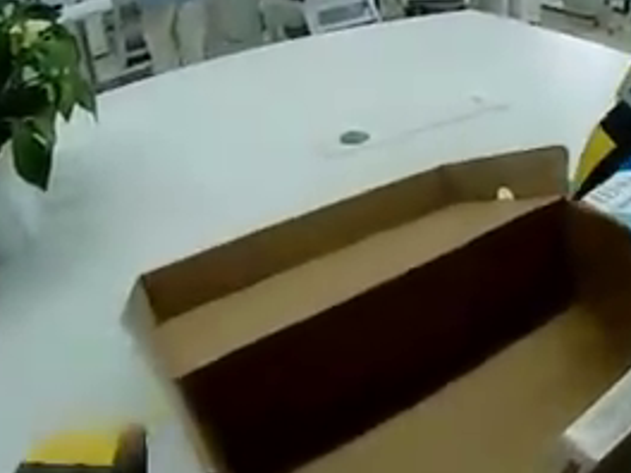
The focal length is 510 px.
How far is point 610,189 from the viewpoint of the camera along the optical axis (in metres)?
0.404

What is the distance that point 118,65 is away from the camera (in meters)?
2.891

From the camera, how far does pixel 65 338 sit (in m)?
0.412

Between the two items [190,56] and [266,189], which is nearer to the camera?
[266,189]

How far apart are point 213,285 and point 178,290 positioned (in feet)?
0.098

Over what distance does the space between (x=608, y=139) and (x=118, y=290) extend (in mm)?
429

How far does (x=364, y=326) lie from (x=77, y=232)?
414mm

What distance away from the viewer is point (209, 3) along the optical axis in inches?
106.83

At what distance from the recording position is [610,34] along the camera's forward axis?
11.321 feet

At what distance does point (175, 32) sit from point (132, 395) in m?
2.685

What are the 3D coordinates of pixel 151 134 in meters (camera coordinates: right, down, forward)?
(-0.264, -0.153, 0.759)

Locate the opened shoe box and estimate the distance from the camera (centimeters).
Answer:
(433, 392), 31.6 centimeters

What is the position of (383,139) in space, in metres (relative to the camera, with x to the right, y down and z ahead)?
(0.086, -0.124, 0.635)

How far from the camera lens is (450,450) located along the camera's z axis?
278 millimetres

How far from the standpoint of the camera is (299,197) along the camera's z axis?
54.7 cm

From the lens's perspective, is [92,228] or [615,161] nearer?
[615,161]

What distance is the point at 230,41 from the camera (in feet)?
9.507

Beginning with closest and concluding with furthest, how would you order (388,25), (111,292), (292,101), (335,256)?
(335,256) → (111,292) → (292,101) → (388,25)
